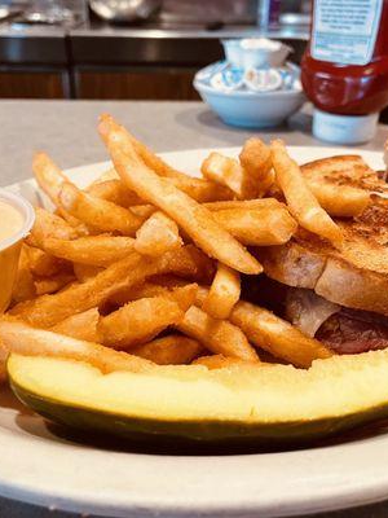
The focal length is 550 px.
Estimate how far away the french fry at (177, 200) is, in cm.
23.7
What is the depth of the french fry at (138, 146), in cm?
28.8
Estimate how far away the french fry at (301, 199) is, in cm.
23.8
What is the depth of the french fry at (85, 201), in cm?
24.8
